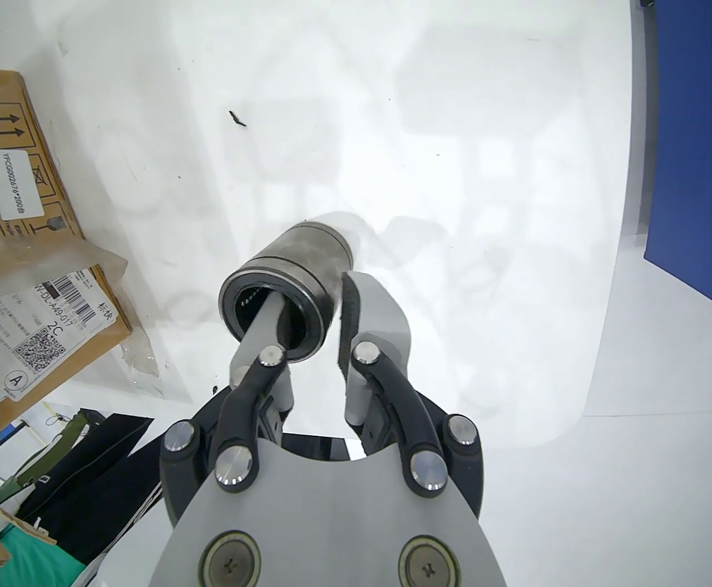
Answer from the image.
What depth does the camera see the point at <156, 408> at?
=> 13.3 in.
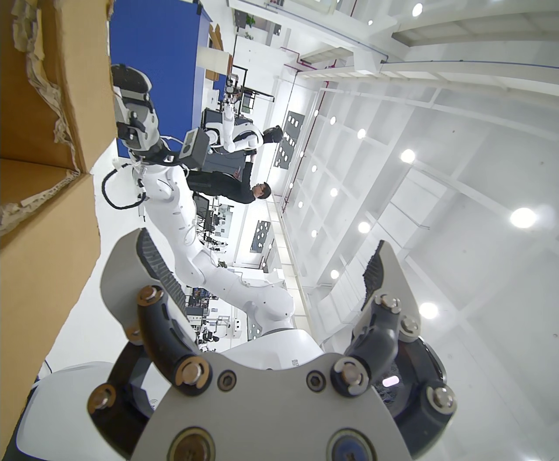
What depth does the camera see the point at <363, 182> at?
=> 272.6 in.
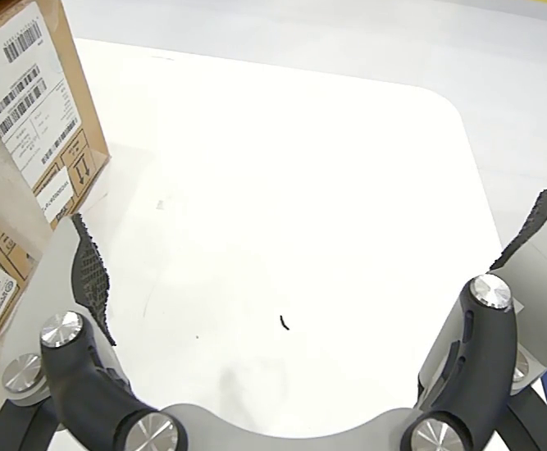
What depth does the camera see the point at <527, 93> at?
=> 66.8 in.
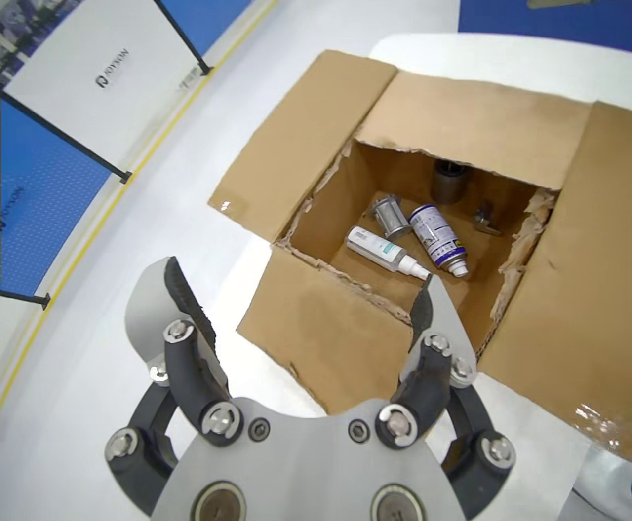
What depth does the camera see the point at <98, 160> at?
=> 81.9 in.
